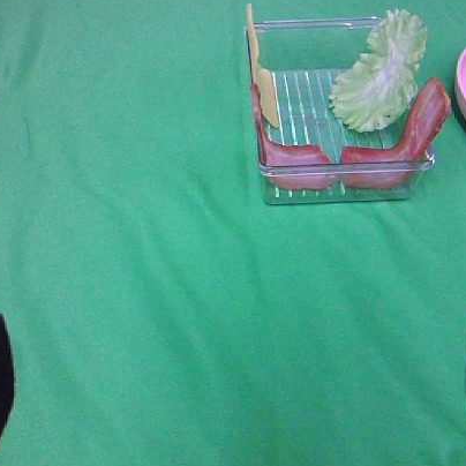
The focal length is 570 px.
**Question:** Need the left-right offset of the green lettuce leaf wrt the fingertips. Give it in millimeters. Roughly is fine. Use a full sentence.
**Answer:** The left/right gap between the gripper fingers and the green lettuce leaf measures 121 millimetres to the right.

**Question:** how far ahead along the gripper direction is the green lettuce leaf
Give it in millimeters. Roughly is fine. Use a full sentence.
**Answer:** The axial distance from the jaws to the green lettuce leaf is 396 millimetres.

